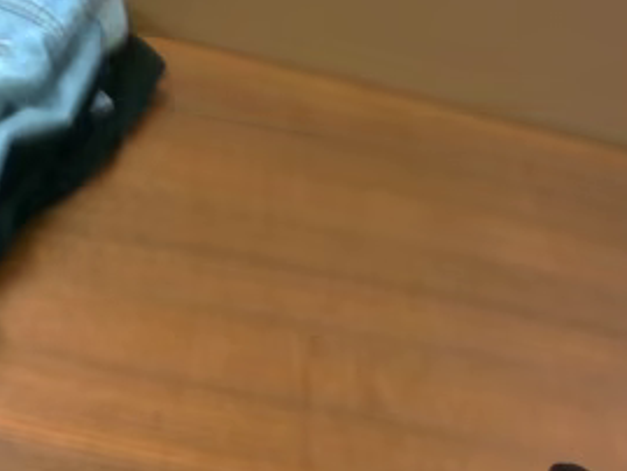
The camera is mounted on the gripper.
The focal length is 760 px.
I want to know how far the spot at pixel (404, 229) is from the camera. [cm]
51.9
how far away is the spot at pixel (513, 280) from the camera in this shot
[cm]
51.7
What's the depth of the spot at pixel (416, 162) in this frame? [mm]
582
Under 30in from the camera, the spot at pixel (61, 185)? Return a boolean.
True
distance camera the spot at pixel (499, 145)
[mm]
635
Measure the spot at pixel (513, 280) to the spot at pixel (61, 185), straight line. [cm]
29.3
